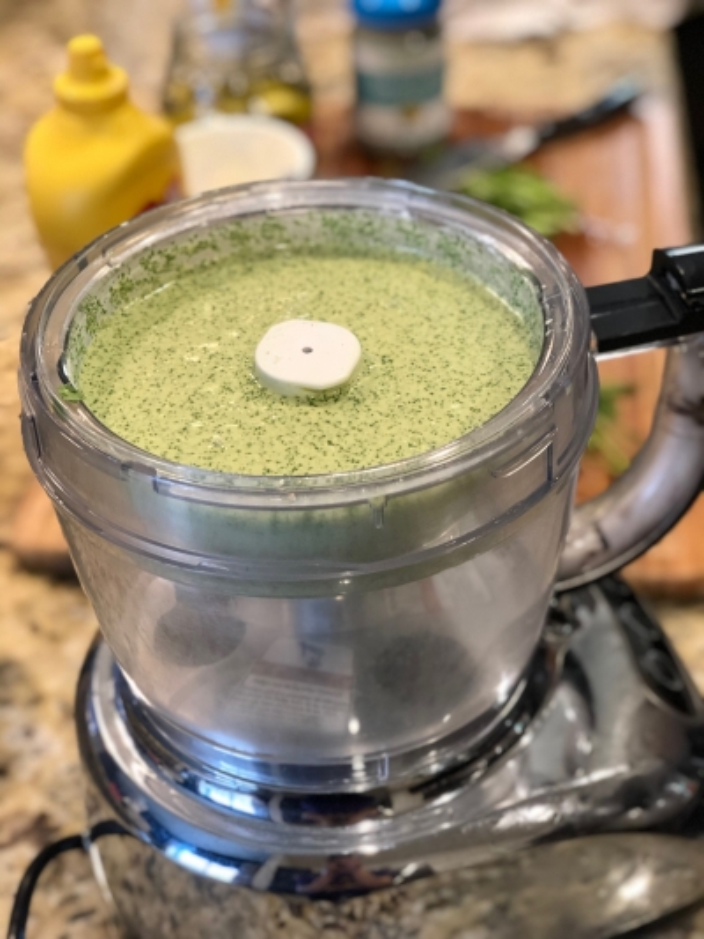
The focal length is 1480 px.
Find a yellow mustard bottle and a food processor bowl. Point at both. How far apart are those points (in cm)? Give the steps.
Yellow mustard bottle: pixel (95, 155), depth ≈ 73.8 cm
Food processor bowl: pixel (317, 555), depth ≈ 44.7 cm
Offset in the image plane ≈ 21.7 cm
Depth offset = 73.8 − 44.7 = 29.1 cm
Distance = √(offset in the image plane² + depth offset²) = √(21.7² + 29.1²) = 36.3 cm
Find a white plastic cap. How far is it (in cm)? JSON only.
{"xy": [307, 356], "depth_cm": 48.2}
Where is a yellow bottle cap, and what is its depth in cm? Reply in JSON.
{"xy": [90, 78], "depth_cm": 72.8}
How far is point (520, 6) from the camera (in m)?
1.262
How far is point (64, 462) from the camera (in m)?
0.467
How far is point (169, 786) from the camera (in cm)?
53.0
